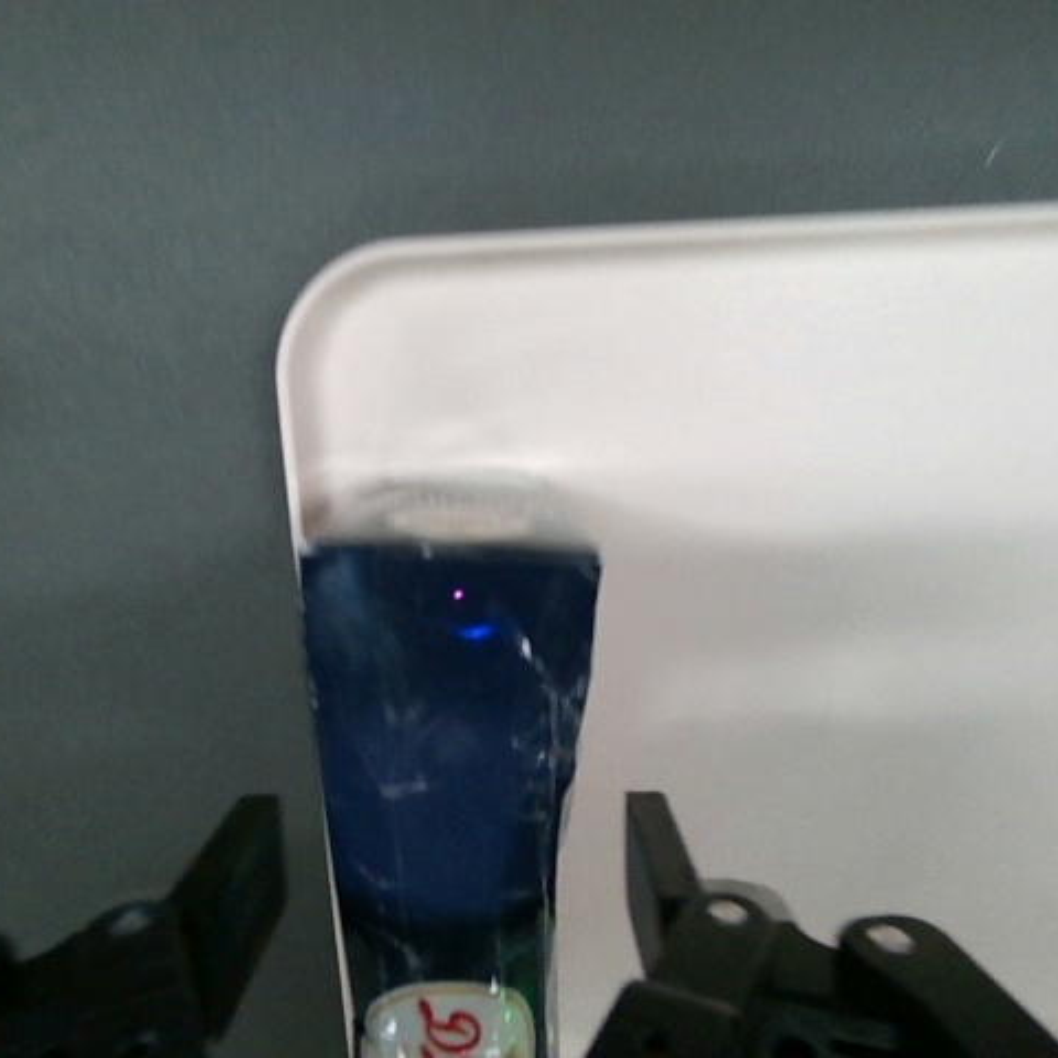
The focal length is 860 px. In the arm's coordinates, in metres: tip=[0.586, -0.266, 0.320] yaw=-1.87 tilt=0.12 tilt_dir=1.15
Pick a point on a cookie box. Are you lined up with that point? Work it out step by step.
Cookie box: pixel (448, 728)
Going straight down, the gripper lands at: (443, 814)
Error right in the picture ≈ 0.004 m
Error up in the picture ≈ 0.023 m
Picture right, in the arm's axes = (cos(yaw), sin(yaw)) = (cos(-1.87), sin(-1.87)) = (-0.295, -0.956)
Picture up, in the arm's axes = (-sin(yaw), cos(yaw)) = (0.956, -0.295)
Move = error right × picture right + error up × picture up = 0.004 × (-0.295, -0.956) + 0.023 × (0.956, -0.295) = (0.021, -0.011) m
Goal = tip + move = (0.586, -0.266) + (0.021, -0.011) = (0.607, -0.277) m
Distance to move = √(0.021² + (-0.011)²) = 0.024 m
Lined up (within 0.02 m)? 0.024 ≥ 0.02, so no
